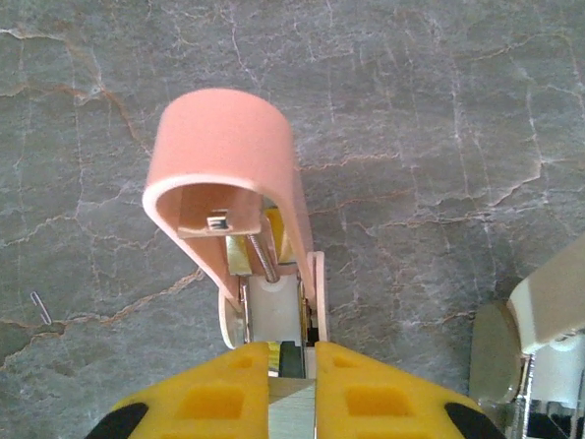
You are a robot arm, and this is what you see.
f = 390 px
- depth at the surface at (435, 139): 11.5 cm
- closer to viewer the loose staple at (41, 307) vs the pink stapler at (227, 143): the pink stapler
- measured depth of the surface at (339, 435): 5.6 cm
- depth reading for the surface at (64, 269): 12.9 cm
